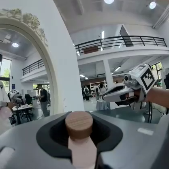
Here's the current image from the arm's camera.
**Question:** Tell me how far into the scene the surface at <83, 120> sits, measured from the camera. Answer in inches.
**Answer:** Its depth is about 3.2 inches.

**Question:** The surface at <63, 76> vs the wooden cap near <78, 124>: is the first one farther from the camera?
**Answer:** Yes

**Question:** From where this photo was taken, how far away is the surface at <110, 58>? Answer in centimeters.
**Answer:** Somewhere near 266.6 centimeters.

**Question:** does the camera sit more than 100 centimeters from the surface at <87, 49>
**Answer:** Yes

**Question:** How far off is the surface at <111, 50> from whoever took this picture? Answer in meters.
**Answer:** It's 2.605 meters away.

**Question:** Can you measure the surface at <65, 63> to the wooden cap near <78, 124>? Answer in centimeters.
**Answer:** Best guess: 53.4 centimeters.

